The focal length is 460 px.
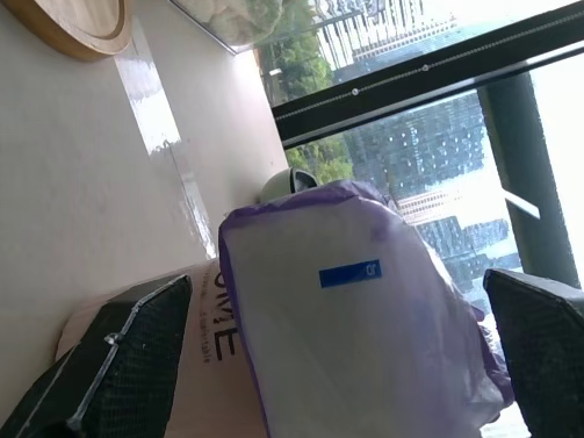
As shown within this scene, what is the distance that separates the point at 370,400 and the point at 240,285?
0.037 meters

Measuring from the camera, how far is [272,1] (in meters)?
0.461

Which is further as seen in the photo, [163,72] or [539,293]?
[163,72]

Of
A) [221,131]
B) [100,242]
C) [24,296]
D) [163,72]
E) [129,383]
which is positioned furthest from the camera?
[221,131]

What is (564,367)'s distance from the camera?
0.237 feet

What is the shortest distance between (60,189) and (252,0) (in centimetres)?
32.5

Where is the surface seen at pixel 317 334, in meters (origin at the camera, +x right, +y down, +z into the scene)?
(0.006, 0.025, 0.099)

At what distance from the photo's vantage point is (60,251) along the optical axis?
179mm

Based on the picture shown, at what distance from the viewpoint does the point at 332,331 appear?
98 millimetres

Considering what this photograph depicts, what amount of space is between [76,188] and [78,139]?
0.090 ft

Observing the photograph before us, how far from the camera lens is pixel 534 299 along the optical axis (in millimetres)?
82

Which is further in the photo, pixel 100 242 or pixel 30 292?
pixel 100 242

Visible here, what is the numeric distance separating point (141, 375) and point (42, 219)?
0.127m

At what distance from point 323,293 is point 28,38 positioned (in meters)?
0.187

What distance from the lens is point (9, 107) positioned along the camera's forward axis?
179 millimetres

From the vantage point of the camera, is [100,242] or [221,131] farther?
[221,131]

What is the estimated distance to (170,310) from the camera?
0.088m

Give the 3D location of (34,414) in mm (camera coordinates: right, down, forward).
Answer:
(-33, 25, 57)

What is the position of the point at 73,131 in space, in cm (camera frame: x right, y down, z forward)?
(-10.2, -4.1, 21.4)

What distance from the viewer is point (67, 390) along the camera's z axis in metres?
0.060

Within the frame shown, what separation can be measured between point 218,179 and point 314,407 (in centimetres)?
30.5

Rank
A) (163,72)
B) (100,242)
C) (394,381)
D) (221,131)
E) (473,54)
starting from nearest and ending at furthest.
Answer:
(394,381), (100,242), (163,72), (221,131), (473,54)

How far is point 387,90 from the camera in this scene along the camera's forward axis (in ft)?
2.710
